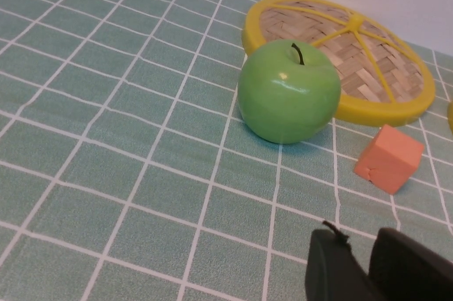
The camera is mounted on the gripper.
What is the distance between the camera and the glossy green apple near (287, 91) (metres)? About 0.28 m.
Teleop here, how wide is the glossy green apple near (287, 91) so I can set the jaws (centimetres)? About 8 cm.
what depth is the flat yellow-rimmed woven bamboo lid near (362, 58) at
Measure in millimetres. About 404 mm.
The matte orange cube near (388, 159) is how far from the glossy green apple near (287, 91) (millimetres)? About 97 mm.
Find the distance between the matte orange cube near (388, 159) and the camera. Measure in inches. About 12 in.
